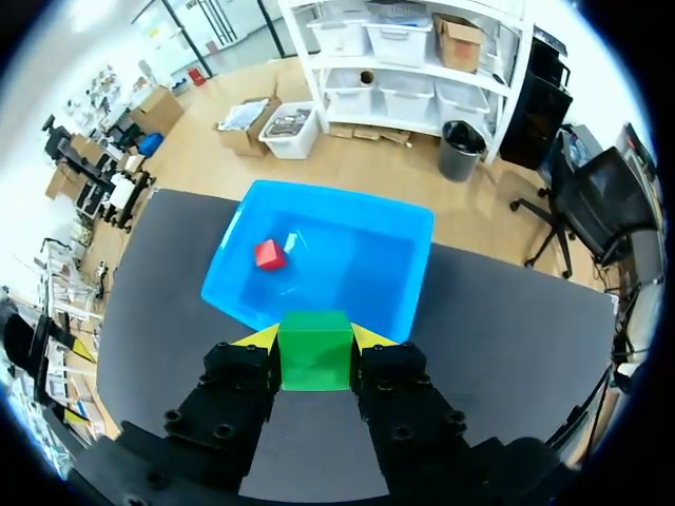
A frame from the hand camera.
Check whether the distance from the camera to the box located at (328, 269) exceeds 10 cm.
yes
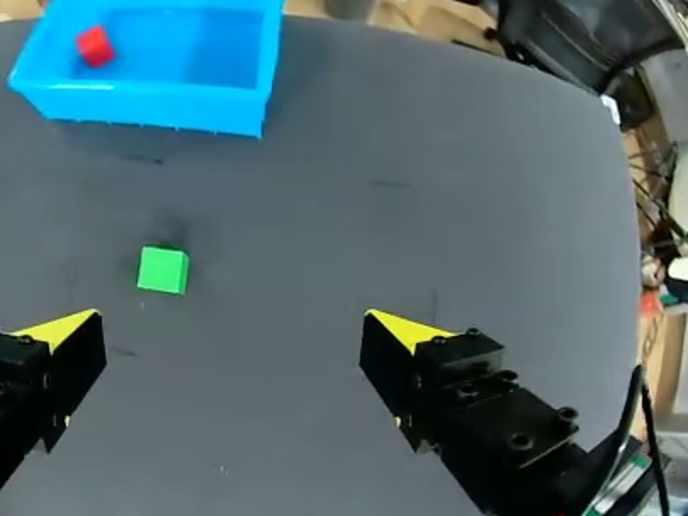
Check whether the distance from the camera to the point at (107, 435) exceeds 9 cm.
yes
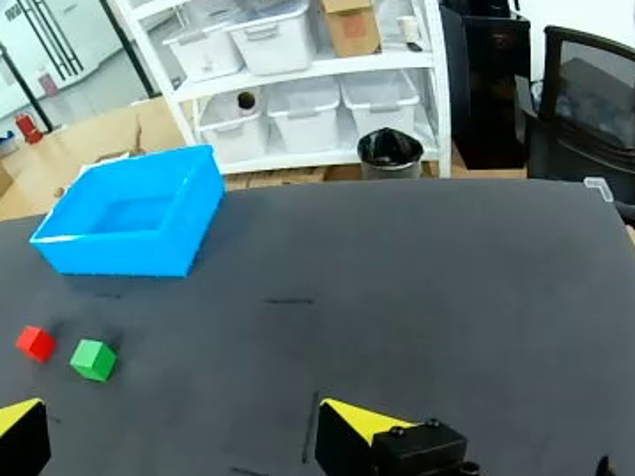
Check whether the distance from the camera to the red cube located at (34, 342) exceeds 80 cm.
no
